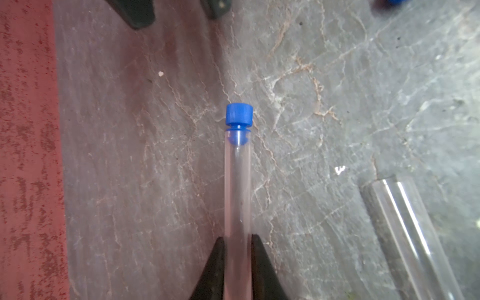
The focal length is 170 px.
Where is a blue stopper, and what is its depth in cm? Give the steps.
Position in the image: (235, 114)
Edges: (225, 115), (252, 117)
Size in the image = sqrt((252 - 225)^2 + (117 - 115)^2) = 27 px
Real size: about 1.5 cm
Distance from the camera = focal length * real size / size in the image = 170 * 1.5 / 27 = 9.4 cm
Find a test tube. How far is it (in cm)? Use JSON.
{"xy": [235, 242], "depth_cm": 9.1}
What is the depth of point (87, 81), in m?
0.262
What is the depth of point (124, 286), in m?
0.204
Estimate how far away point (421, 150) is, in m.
0.084
